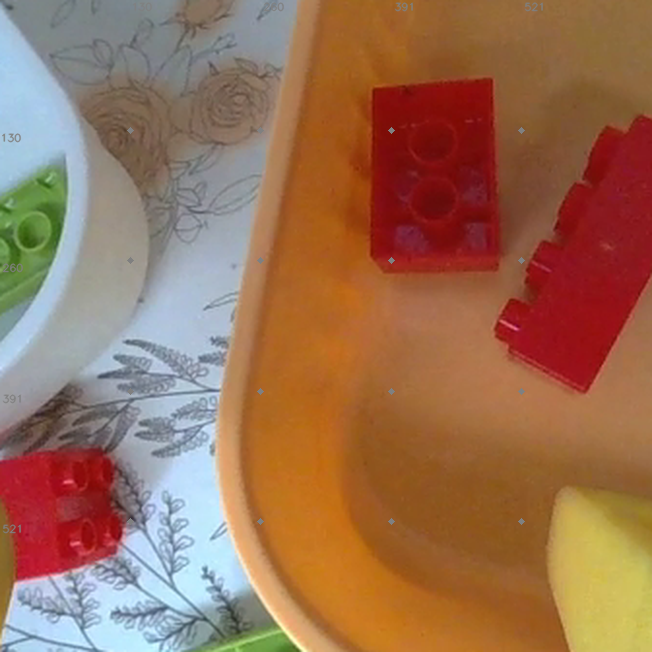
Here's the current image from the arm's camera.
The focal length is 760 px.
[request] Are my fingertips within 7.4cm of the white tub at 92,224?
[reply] no
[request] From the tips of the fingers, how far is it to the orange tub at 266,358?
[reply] 7.0cm
